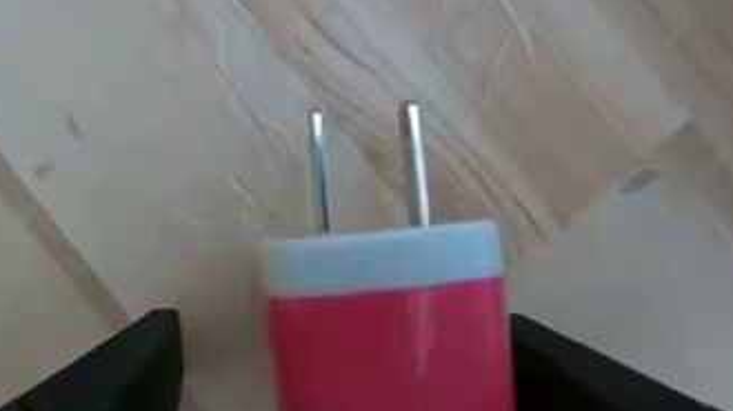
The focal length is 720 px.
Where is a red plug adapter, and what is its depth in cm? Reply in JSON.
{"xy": [389, 336], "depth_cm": 7.8}
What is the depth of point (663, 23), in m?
0.11
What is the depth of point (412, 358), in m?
0.08
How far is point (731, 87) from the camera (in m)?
0.11
